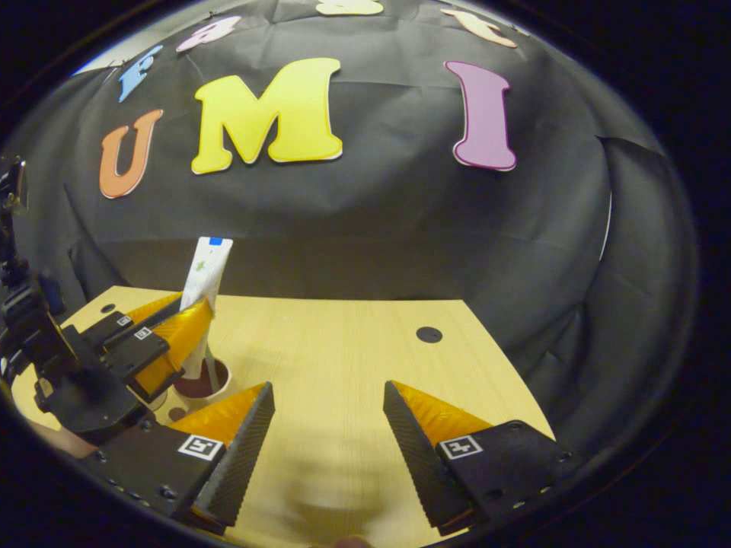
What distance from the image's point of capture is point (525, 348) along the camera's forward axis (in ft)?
2.112

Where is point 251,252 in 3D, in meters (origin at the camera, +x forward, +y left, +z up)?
(0.481, 0.232, 0.056)

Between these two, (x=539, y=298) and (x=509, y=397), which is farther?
(x=539, y=298)

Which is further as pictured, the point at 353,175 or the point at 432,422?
the point at 353,175

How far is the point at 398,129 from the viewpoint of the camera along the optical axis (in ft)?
1.288

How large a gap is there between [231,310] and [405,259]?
38.5cm

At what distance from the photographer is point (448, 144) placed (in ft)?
1.320

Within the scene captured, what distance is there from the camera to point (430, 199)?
1.489 ft

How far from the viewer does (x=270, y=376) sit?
31.3cm

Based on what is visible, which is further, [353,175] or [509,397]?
[353,175]

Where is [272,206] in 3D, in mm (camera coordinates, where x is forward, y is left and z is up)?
(443, 172, 151)

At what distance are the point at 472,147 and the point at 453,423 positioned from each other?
0.506 meters

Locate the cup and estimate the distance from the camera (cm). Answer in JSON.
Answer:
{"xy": [206, 380], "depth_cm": 21.6}

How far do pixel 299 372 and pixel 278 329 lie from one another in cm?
12.9

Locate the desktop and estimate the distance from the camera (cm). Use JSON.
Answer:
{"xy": [330, 358], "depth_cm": 36.4}

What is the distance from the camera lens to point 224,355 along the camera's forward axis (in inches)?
13.49

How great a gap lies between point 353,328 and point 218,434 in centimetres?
38.3

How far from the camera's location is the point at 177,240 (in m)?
0.454

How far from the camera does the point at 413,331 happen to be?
0.445 m
